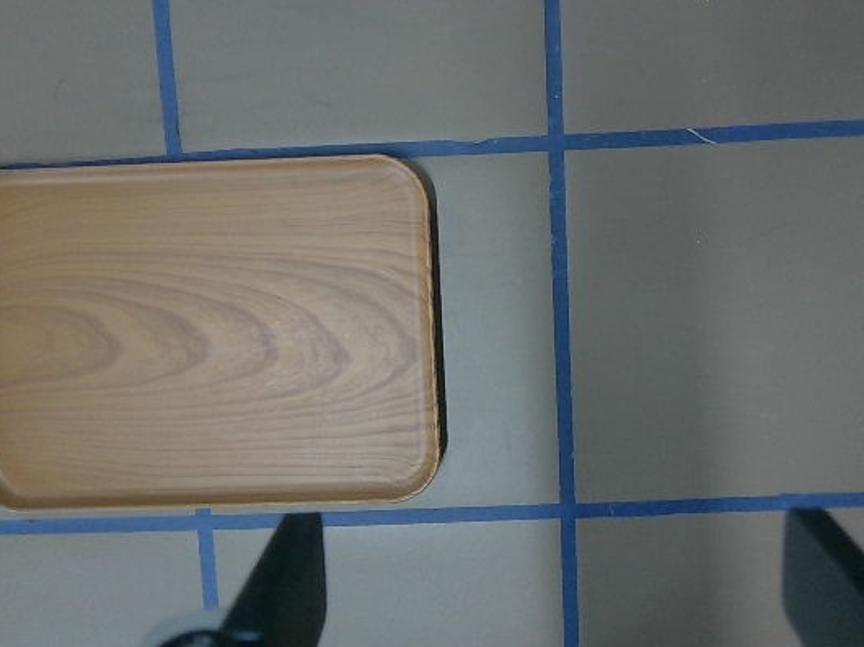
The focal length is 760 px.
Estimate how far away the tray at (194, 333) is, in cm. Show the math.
True size ≈ 22.6 cm
Edges: (192, 163), (205, 503)
Size in pixels = √((205 − 192)² + (503 − 163)²) = 340 px
Distance = focal length × true size ÷ size in pixels = 760 × 22.6 ÷ 340 = 50.5 cm
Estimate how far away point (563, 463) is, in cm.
49.7
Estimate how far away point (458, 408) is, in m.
0.495
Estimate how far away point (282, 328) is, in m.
0.492
